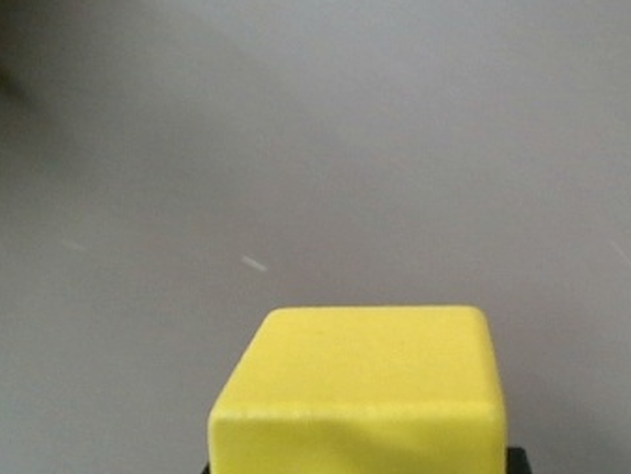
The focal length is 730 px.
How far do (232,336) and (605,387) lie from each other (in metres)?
0.202

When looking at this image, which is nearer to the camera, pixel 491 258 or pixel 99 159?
pixel 491 258

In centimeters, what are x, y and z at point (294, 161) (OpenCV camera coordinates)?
(-1.0, -4.0, 38.8)

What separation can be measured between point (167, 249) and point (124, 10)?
0.130 m

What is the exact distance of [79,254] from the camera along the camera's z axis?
422mm

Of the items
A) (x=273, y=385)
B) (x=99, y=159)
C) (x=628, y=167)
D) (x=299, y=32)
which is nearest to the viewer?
(x=273, y=385)

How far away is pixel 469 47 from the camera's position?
14.17 inches

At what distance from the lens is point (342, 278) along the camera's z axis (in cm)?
38.9

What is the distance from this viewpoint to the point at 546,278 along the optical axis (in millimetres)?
364

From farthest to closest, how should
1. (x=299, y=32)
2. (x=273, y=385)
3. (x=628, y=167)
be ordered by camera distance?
1. (x=299, y=32)
2. (x=628, y=167)
3. (x=273, y=385)

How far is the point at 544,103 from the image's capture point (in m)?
0.354

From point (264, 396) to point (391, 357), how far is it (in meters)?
0.028

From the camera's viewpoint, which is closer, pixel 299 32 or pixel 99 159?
pixel 299 32

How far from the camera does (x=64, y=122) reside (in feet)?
1.363

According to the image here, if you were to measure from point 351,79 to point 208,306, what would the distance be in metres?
0.146

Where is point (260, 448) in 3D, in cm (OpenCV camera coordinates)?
(-0.9, 3.7, 12.8)

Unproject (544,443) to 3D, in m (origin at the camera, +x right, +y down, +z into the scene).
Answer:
(0.121, 0.110, 0.373)

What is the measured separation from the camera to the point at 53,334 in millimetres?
432

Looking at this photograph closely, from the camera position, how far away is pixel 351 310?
0.172 m

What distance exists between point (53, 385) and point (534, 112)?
1.008 feet

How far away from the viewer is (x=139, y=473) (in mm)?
430

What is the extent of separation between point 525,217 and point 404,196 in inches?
2.52
